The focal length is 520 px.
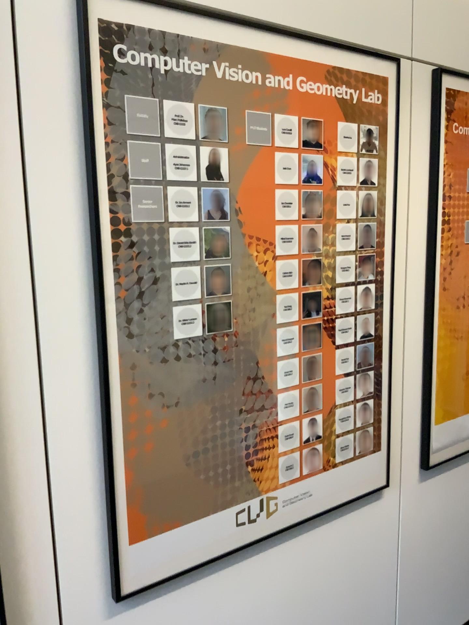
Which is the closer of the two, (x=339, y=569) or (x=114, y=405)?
(x=114, y=405)

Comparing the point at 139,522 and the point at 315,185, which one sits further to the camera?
the point at 315,185

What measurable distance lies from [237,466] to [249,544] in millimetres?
244

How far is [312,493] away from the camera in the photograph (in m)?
1.49

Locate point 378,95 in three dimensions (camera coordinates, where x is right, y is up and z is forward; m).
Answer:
(0.41, 0.59, 1.47)

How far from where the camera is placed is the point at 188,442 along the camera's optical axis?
4.06ft

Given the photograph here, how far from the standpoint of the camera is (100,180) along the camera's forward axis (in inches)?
41.4

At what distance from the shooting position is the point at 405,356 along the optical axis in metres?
1.68

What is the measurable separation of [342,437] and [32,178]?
3.54 ft

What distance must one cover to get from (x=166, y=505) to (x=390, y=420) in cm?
80

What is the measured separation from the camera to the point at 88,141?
41.1 inches

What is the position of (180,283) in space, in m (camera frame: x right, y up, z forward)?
(-0.12, 0.05, 1.18)

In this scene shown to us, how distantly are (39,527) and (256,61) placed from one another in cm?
113

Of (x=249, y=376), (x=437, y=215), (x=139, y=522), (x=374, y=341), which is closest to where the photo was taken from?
(x=139, y=522)

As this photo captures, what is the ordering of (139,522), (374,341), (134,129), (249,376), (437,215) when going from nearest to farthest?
(134,129)
(139,522)
(249,376)
(374,341)
(437,215)

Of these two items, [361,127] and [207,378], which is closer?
[207,378]

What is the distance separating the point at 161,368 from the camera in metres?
1.18

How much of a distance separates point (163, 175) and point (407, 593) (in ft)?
5.49

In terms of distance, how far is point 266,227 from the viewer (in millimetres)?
1292

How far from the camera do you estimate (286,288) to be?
1.34m

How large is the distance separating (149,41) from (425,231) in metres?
1.03

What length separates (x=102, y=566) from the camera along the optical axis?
3.84 ft

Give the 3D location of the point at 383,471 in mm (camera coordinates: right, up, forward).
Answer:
(481, -531, 1680)
